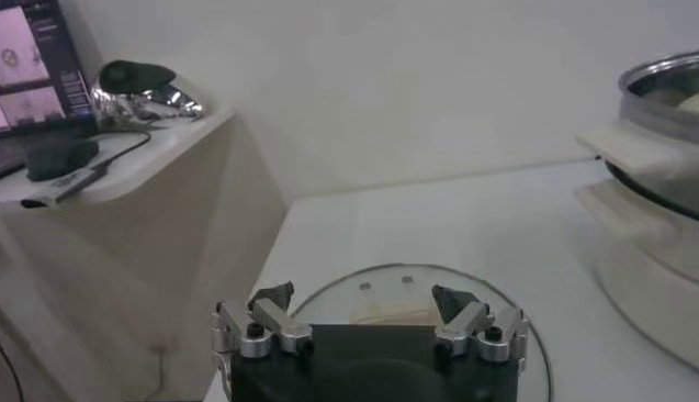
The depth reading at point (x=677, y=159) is 9.7 inches.
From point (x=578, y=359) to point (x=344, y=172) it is 19.4 inches.
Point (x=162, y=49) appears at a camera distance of 25.3 inches.
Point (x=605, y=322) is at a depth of 14.4 inches.
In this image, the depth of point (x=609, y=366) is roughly 12.8 inches.
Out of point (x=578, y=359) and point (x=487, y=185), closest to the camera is point (x=578, y=359).
